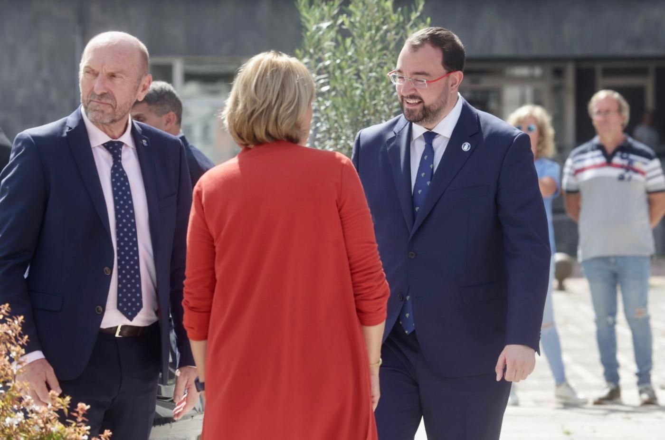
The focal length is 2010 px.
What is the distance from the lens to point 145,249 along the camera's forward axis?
704 centimetres

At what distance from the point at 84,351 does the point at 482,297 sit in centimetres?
154

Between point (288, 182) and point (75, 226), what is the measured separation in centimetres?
119

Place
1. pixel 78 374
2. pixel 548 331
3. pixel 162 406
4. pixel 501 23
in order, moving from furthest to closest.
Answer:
pixel 501 23
pixel 548 331
pixel 162 406
pixel 78 374

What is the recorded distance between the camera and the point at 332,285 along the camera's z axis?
5.73 metres

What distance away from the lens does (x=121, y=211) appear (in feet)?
22.6

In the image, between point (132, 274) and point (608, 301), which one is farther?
point (608, 301)

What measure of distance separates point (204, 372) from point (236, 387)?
1.02 ft

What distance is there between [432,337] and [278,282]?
5.38 feet

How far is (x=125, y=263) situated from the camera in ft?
22.6

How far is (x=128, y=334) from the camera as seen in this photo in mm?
6937

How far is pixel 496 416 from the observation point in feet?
24.2

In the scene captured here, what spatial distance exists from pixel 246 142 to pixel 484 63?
113 ft

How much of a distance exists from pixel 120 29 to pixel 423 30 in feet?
90.8

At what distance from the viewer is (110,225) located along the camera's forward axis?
22.4 ft

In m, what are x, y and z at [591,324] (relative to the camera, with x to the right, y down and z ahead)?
(2.85, 1.15, 22.09)

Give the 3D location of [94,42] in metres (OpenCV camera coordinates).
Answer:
(-0.83, -0.62, 7.02)

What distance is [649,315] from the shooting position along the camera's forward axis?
14461mm

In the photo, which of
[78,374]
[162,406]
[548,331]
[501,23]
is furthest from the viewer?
[501,23]

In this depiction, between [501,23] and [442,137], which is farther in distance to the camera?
[501,23]

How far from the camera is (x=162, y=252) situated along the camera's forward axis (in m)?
7.03

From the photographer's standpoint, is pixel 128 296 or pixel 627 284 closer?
pixel 128 296

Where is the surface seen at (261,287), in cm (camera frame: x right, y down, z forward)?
(-20, 19, 569)
